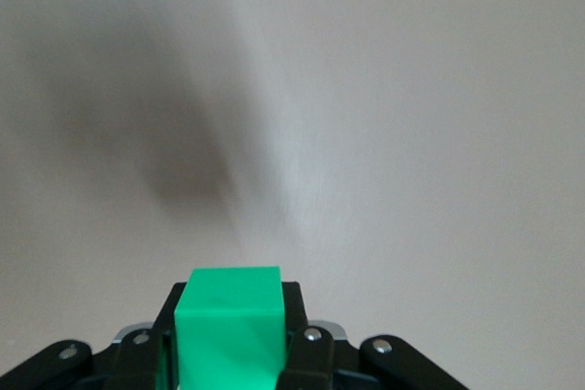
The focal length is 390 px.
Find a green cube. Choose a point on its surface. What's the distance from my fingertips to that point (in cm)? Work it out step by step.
Where the fingertips would meet: pixel (236, 303), depth ≈ 16.4 cm
Green cube: pixel (230, 313), depth ≈ 12.2 cm
Forward = object depth − fingertip depth = 12.2 − 16.4 = -4.2 cm
Right of the fingertips ≈ 0.1 cm
Down from the fingertips ≈ -1.2 cm
Distance = √(forward² + right² + down²) = √((-4.2)² + 0.1² + (-1.2)²) = 4.4 cm
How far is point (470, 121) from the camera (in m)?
0.249
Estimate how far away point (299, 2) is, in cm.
23.3
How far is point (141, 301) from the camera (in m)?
0.249
